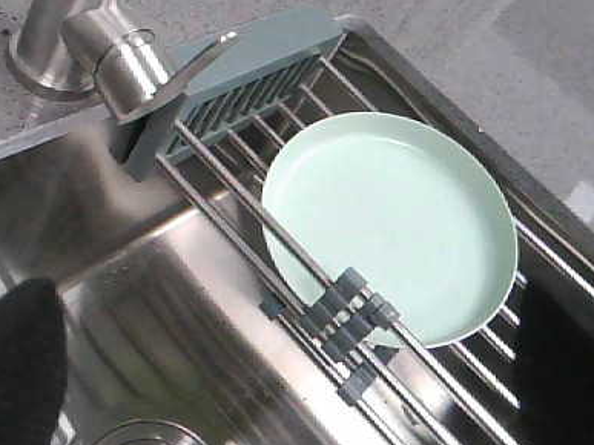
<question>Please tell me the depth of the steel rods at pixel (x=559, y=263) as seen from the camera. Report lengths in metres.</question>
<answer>Around 0.582 m.</answer>
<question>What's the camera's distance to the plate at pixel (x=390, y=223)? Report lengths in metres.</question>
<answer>Around 0.559 m.</answer>
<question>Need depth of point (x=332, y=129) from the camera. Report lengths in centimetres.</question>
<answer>Around 56.2 cm.</answer>
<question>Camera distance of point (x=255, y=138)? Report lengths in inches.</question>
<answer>Around 22.3 in.</answer>
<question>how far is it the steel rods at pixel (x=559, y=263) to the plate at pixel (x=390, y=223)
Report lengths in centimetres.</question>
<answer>Around 13.6 cm.</answer>
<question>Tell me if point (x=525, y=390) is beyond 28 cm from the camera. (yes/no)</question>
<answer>No.</answer>
